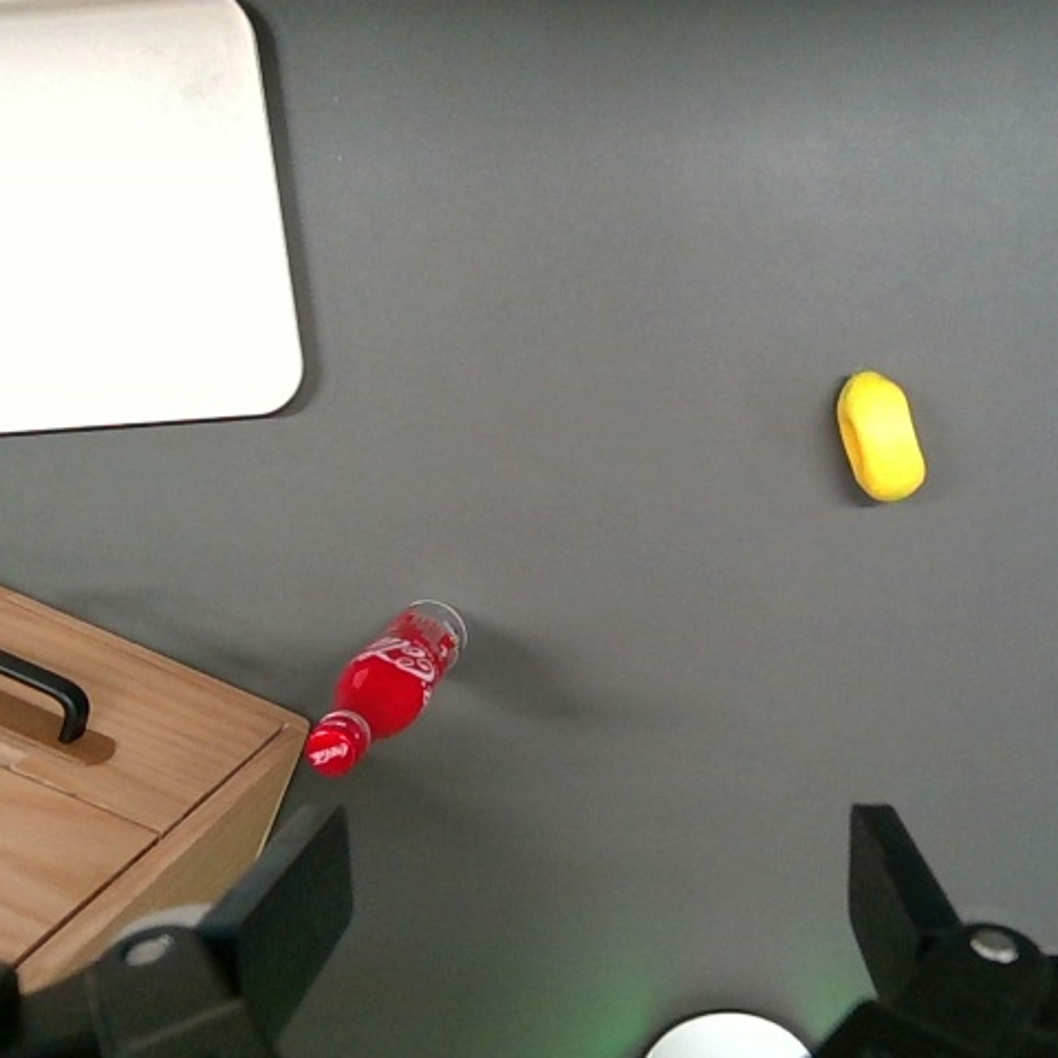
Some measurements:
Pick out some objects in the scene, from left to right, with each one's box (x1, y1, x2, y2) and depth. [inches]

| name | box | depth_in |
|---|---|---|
| red coca-cola bottle | [304, 600, 467, 776] | 19.4 |
| yellow toy | [838, 373, 926, 503] | 20.9 |

